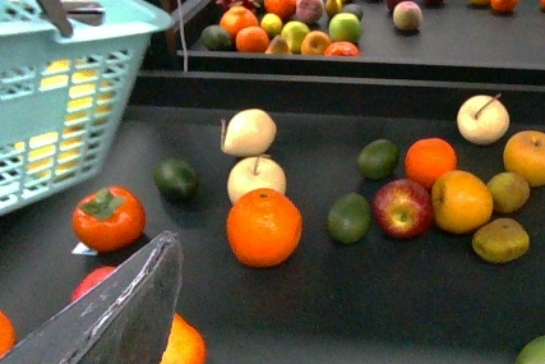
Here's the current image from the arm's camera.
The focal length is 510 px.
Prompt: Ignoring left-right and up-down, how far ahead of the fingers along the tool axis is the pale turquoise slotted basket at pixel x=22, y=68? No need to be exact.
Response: The approach-axis offset between the TCP and the pale turquoise slotted basket at pixel x=22, y=68 is 0.30 m.

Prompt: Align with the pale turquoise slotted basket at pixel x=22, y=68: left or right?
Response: Horizontally, the pale turquoise slotted basket at pixel x=22, y=68 is offset from the gripper to the left.

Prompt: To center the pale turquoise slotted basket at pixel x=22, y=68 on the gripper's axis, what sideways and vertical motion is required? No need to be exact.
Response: The in-plane displacement from the gripper axis to the pale turquoise slotted basket at pixel x=22, y=68 amounts to 0.26 m to the left and 0.08 m down.

